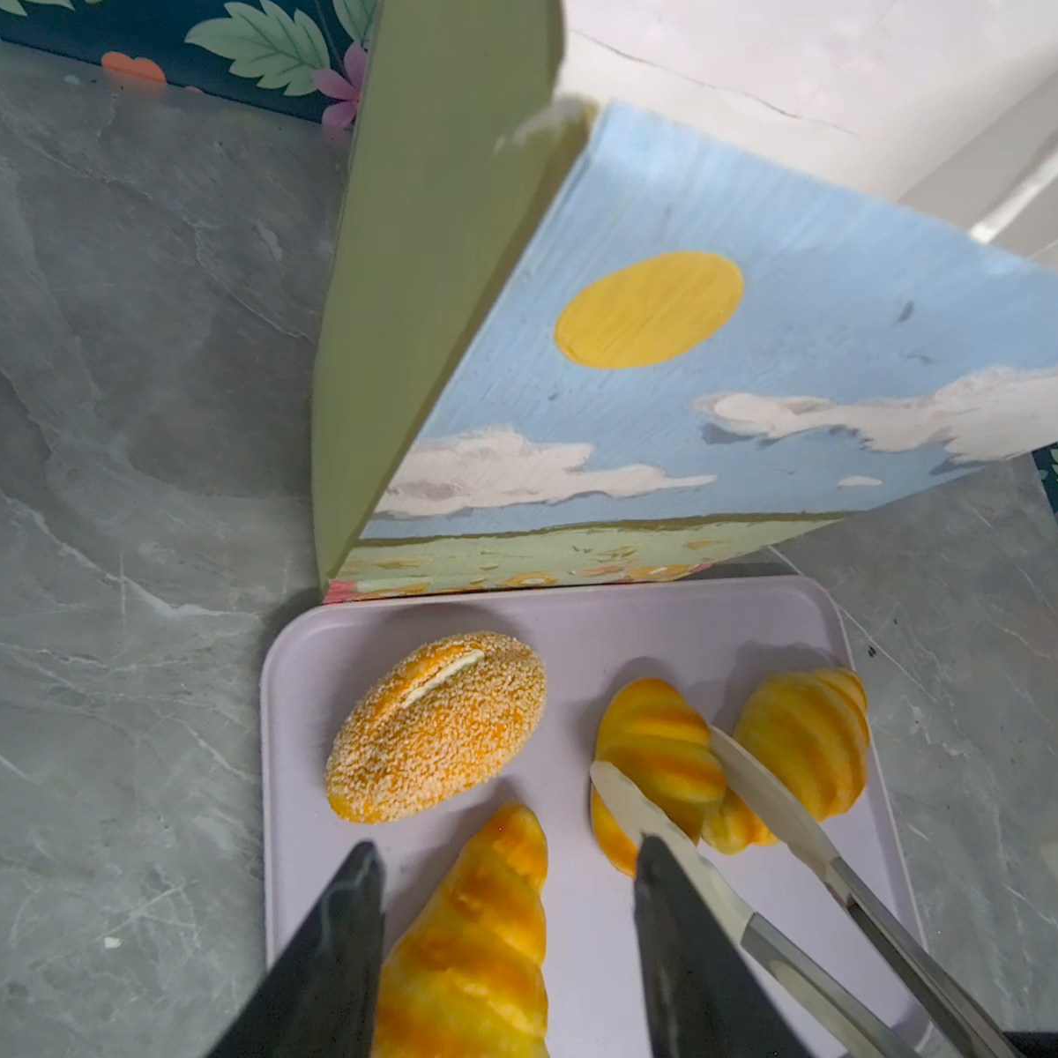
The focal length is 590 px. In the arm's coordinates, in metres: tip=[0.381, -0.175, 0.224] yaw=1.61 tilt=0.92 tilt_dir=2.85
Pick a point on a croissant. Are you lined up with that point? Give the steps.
Croissant: pixel (462, 994)
Where the gripper would land, going straight down: (328, 824)
Gap right in the picture ≈ 0.053 m
Gap up in the picture ≈ -0.058 m
Picture right, in the arm's axes = (cos(yaw), sin(yaw)) = (cos(1.61), sin(1.61)) = (-0.039, 0.999)
Picture up, in the arm's axes = (-sin(yaw), cos(yaw)) = (-0.999, -0.039)
Move = gap right · picture right + gap up · picture up = 0.053 · (-0.039, 0.999) + (-0.058) · (-0.999, -0.039) = (0.056, 0.055) m
Goal = tip + move = (0.381, -0.175) + (0.056, 0.055) = (0.437, -0.120) m
Length of the move = √(0.056² + 0.055²) = 0.078 m
Lined up (within 0.02 m)? 0.078 ≥ 0.02, so no
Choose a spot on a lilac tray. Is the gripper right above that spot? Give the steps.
Lilac tray: pixel (703, 633)
Where the gripper would land, going straight down: (328, 824)
Gap right in the picture ≈ 0.223 m
Gap up in the picture ≈ 0.099 m
Picture right, in the arm's axes = (cos(yaw), sin(yaw)) = (cos(1.61), sin(1.61)) = (-0.039, 0.999)
Picture up, in the arm's axes = (-sin(yaw), cos(yaw)) = (-0.999, -0.039)
Move = gap right · picture right + gap up · picture up = 0.223 · (-0.039, 0.999) + 0.099 · (-0.999, -0.039) = (-0.108, 0.219) m
Goal = tip + move = (0.381, -0.175) + (-0.108, 0.219) = (0.273, 0.044) m
Length of the move = √((-0.108)² + 0.219²) = 0.244 m
Lined up (within 0.02 m)? 0.244 ≥ 0.02, so no
